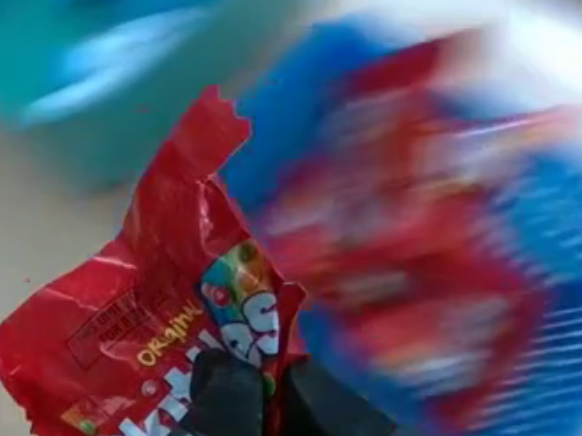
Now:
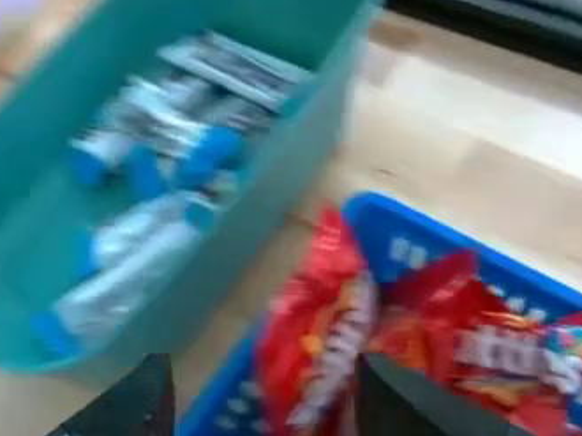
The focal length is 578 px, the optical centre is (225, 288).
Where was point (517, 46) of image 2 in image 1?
out of view
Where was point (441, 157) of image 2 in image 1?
[446, 12]
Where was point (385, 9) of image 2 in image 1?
out of view
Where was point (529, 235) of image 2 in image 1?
[513, 88]
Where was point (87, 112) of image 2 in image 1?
out of view
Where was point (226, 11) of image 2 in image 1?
out of view
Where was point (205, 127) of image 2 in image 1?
out of view
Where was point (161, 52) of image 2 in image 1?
out of view
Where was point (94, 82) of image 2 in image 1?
out of view
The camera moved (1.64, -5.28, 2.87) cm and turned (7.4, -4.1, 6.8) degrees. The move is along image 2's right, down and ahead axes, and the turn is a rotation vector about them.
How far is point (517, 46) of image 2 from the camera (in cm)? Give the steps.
Same point in image 1: out of view, so can't triangulate
Depth by eye ≈ 27.3 cm
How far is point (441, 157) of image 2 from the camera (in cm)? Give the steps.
Same point in image 1: (446, 12)
Lens distortion: small
Corrected for the turn = (446, 12) rotated by (-7.4, 4.1, -6.8) degrees = (452, 67)
Parallax in y = 67 − 157 = -90 px
Pixels from centre = 67 − 288 = -221 px
Depth = (focal length × move down − pixels from centre × move ahead) / parallax = (578 × (-5.28) − (-221) × 2.87) / (-90) = (-3051.84 − (-634.27)) / (-90) = -2417.57 / (-90) = 26.9 cm
